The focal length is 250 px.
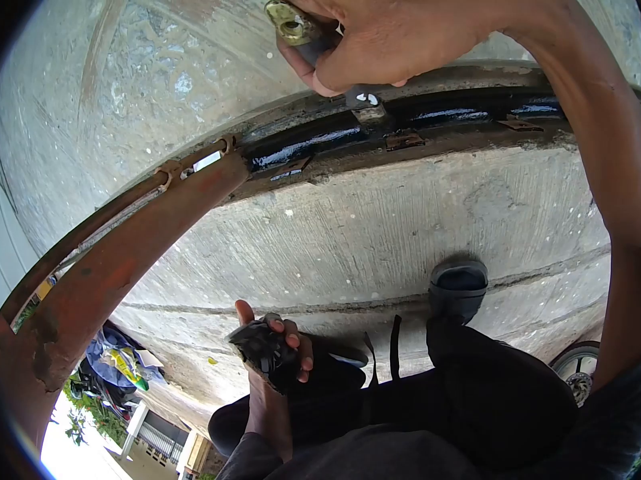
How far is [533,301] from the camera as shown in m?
0.438

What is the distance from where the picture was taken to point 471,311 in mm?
392

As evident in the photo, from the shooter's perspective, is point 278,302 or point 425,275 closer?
point 425,275

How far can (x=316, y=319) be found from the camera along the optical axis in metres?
0.580

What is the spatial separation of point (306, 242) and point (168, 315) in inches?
28.94

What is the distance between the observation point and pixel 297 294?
0.516 metres

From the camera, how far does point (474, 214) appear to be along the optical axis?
1.028ft

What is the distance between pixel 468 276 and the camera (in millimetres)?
370

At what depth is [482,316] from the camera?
1.630 feet

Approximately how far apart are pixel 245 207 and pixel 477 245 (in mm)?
384

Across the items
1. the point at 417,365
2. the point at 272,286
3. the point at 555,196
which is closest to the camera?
the point at 555,196

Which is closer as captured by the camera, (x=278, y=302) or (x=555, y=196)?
(x=555, y=196)

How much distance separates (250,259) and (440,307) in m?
0.363

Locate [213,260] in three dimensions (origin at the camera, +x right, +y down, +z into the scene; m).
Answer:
(-0.227, 0.045, 0.485)

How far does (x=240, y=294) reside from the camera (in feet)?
1.807

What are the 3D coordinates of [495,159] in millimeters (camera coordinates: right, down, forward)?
(232, -107, 255)

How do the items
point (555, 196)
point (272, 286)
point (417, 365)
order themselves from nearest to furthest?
point (555, 196) → point (272, 286) → point (417, 365)

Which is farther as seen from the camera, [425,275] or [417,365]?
[417,365]

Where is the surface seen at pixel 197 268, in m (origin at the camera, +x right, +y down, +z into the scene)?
(-0.281, 0.065, 0.512)

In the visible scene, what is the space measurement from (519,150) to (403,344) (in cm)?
57.0

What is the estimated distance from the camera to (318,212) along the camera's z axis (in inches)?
14.30

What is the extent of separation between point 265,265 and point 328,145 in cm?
28.1

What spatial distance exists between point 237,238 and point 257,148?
200mm
